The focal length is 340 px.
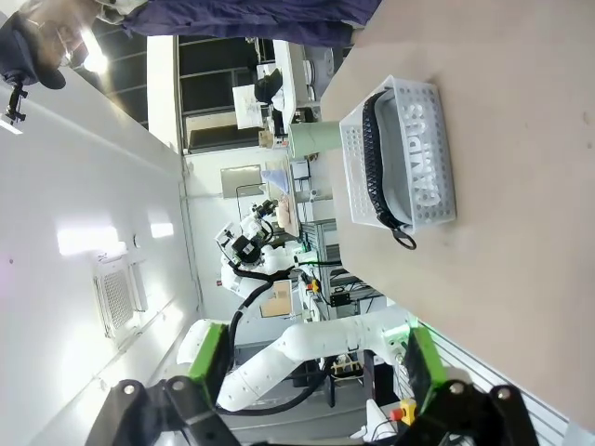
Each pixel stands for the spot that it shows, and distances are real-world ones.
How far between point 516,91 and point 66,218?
3.203 m

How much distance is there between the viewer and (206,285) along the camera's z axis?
18.604ft

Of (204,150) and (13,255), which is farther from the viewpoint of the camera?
(204,150)

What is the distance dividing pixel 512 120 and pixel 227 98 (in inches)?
209.78

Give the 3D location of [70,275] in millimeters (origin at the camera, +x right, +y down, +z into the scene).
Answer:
(-1959, 368, 2544)

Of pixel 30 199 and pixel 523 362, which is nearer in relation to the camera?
pixel 523 362

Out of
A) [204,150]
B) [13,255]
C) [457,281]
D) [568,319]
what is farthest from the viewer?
[204,150]

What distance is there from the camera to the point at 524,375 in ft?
1.095

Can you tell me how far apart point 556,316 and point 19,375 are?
2761mm

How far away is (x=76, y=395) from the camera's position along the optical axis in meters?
2.257

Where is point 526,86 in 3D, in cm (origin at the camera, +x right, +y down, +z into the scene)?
(23.0, -14.4, 25.3)

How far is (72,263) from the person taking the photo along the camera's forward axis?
2585 mm

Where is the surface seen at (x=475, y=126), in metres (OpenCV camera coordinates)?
(0.231, -0.135, 0.369)

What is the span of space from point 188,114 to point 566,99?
5511 mm

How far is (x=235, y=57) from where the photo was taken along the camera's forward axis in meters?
4.860

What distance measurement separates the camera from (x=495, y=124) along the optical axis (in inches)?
12.91

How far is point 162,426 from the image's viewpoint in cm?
9.0

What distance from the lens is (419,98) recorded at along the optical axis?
1.357 ft

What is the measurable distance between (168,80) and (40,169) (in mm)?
2994

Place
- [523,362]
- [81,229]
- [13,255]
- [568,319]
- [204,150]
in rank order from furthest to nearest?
1. [204,150]
2. [81,229]
3. [13,255]
4. [523,362]
5. [568,319]

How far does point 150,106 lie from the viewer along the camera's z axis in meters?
4.681

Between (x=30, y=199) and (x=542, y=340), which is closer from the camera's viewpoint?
(x=542, y=340)

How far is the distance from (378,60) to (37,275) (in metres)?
2.721
